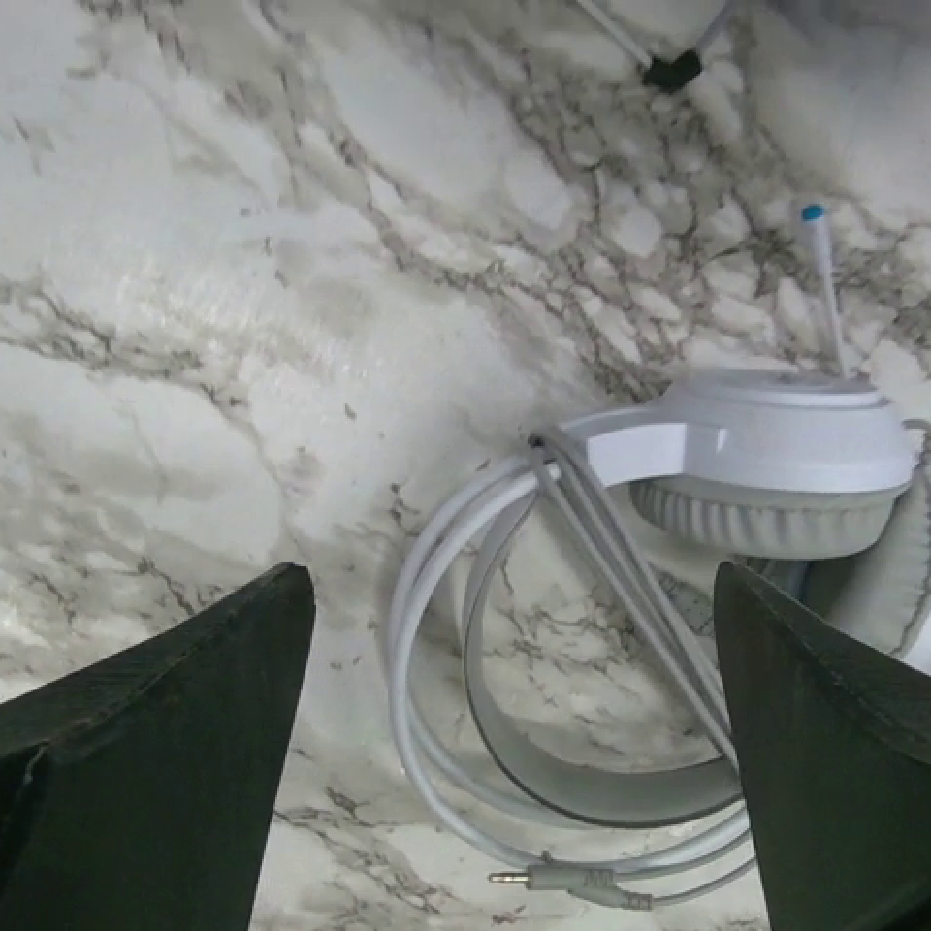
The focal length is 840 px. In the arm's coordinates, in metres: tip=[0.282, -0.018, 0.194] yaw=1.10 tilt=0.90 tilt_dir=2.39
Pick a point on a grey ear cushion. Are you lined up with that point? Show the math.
Grey ear cushion: at (776, 524)
Going straight down, the gripper lands at: (373, 517)
Gap right in the image ≈ 0.115 m
Gap up in the image ≈ 0.000 m
Image right, in the arm's axes = (cos(yaw), sin(yaw)) = (cos(1.10), sin(1.10)) = (0.454, 0.891)
Image up, in the arm's axes = (-sin(yaw), cos(yaw)) = (-0.891, 0.454)
Move = gap right × image right + gap up × image up = 0.115 × (0.454, 0.891) + 0.000 × (-0.891, 0.454) = (0.052, 0.102) m
Target = tip + move = (0.282, -0.018) + (0.052, 0.102) = (0.334, 0.084) m
Length of the move = √(0.052² + 0.102²) = 0.114 m
Lined up (within 0.02 m)? 0.114 ≥ 0.02, so no
